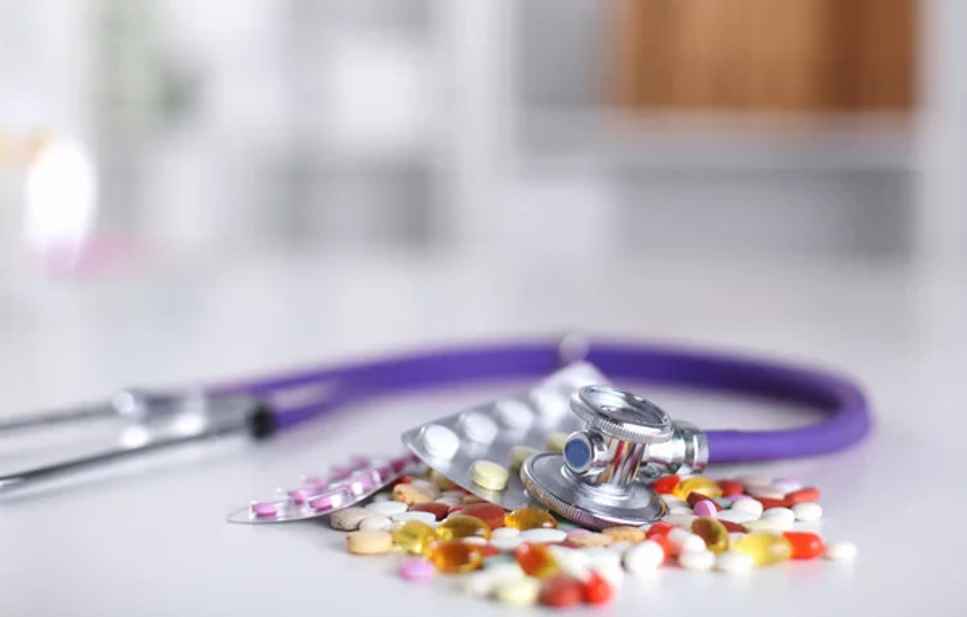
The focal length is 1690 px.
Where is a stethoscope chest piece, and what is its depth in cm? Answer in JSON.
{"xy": [603, 461], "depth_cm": 50.7}
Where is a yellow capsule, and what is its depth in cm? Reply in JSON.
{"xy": [764, 548], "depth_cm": 49.1}
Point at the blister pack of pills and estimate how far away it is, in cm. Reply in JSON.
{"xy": [503, 435], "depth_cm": 56.9}
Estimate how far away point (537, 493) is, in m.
0.52
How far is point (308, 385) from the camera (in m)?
0.69
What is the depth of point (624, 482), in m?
0.52
